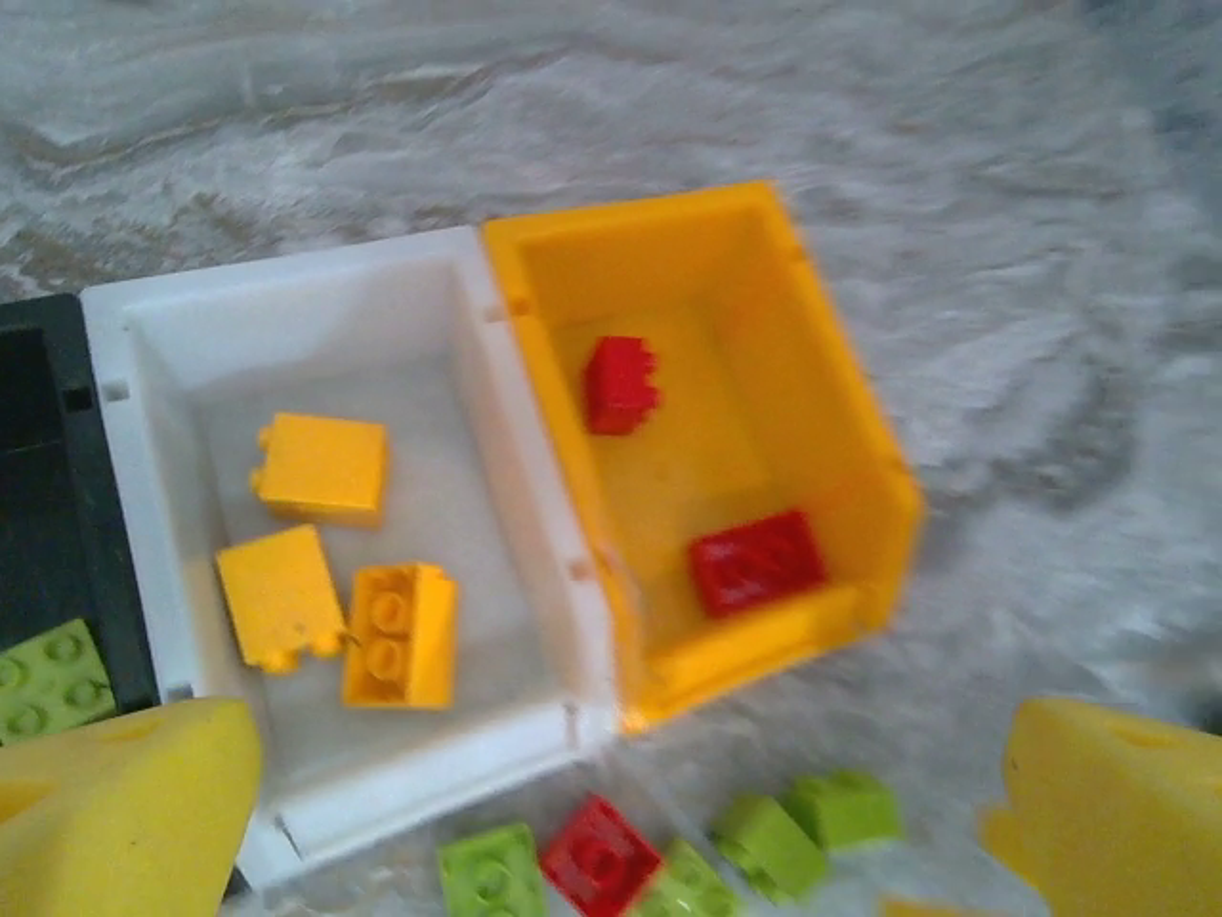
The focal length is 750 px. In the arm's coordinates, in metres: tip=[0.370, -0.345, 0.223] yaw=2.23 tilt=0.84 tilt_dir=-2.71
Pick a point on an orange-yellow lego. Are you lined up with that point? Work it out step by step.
Orange-yellow lego: pixel (401, 650)
Going straight down, the gripper lands at: (506, 741)
Gap right in the picture ≈ -0.036 m
Gap up in the picture ≈ 0.028 m
Picture right, in the arm's axes = (cos(yaw), sin(yaw)) = (cos(2.23), sin(2.23)) = (-0.612, 0.790)
Picture up, in the arm's axes = (-sin(yaw), cos(yaw)) = (-0.790, -0.612)
Move = gap right × picture right + gap up × picture up = -0.036 × (-0.612, 0.790) + 0.028 × (-0.790, -0.612) = (0.000, -0.046) m
Target = tip + move = (0.370, -0.345) + (0.000, -0.046) = (0.370, -0.391) m
Distance to move = √(0.000² + (-0.046)²) = 0.046 m
Lined up (within 0.02 m)? 0.046 ≥ 0.02, so no
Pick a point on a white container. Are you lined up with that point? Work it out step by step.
White container: pixel (388, 333)
Going straight down, the gripper lands at: (506, 741)
Gap right in the picture ≈ -0.053 m
Gap up in the picture ≈ 0.146 m
Picture right, in the arm's axes = (cos(yaw), sin(yaw)) = (cos(2.23), sin(2.23)) = (-0.612, 0.790)
Picture up, in the arm's axes = (-sin(yaw), cos(yaw)) = (-0.790, -0.612)
Move = gap right × picture right + gap up × picture up = -0.053 × (-0.612, 0.790) + 0.146 × (-0.790, -0.612) = (-0.083, -0.131) m
Target = tip + move = (0.370, -0.345) + (-0.083, -0.131) = (0.287, -0.476) m
Distance to move = √((-0.083)² + (-0.131)²) = 0.155 m
Lined up (within 0.02 m)? 0.155 ≥ 0.02, so no
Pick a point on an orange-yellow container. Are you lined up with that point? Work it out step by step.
Orange-yellow container: pixel (770, 425)
Going straight down, the gripper lands at: (506, 741)
Gap right in the picture ≈ 0.108 m
Gap up in the picture ≈ 0.130 m
Picture right, in the arm's axes = (cos(yaw), sin(yaw)) = (cos(2.23), sin(2.23)) = (-0.612, 0.790)
Picture up, in the arm's axes = (-sin(yaw), cos(yaw)) = (-0.790, -0.612)
Move = gap right × picture right + gap up × picture up = 0.108 × (-0.612, 0.790) + 0.130 × (-0.790, -0.612) = (-0.169, 0.006) m
Target = tip + move = (0.370, -0.345) + (-0.169, 0.006) = (0.201, -0.339) m
Distance to move = √((-0.169)² + 0.006²) = 0.169 m
Lined up (within 0.02 m)? 0.169 ≥ 0.02, so no
